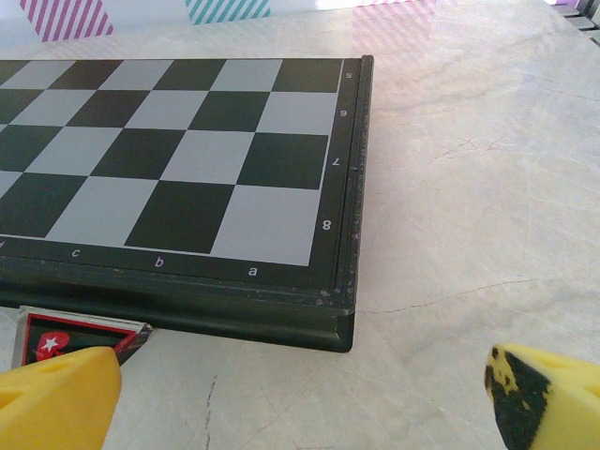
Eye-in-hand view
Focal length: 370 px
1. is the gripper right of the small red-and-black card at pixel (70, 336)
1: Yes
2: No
1
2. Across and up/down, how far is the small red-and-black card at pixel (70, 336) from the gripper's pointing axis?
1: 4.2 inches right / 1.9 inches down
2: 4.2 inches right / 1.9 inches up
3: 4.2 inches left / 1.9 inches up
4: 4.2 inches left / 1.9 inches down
4
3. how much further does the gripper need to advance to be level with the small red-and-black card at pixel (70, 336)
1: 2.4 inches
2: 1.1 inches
1
